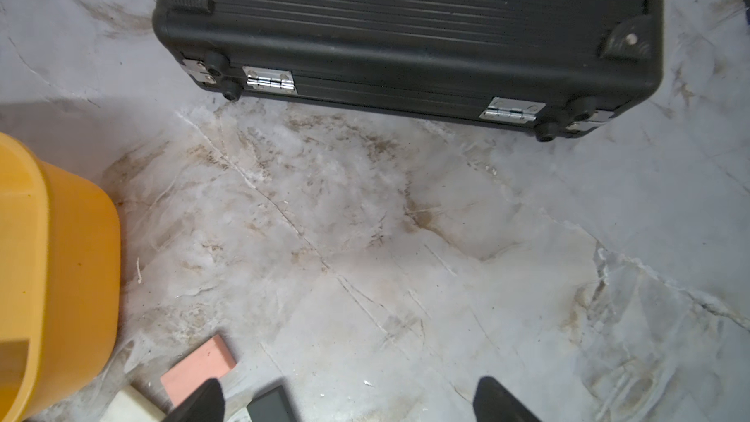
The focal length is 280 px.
Work out how far the white eraser near (131, 417) is from the camera's viewpoint. No need to be exact. Answer: about 19 centimetres
move needed by the fingertips to reach the black latched case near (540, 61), gripper frame
No need to be exact. Answer: 10 centimetres to the right; 10 centimetres up; 12 centimetres forward
I need to point straight at the white eraser near (131, 417). How much left/right, how much up/down? No need to be exact. Answer: 15 centimetres to the left; 10 centimetres down
Is the pink eraser near (209, 362) left or right of the robot hand? Answer: left
How far should I advance the hand so its fingertips are level with the pink eraser near (209, 362)? No need to be exact. Answer: about 7 centimetres
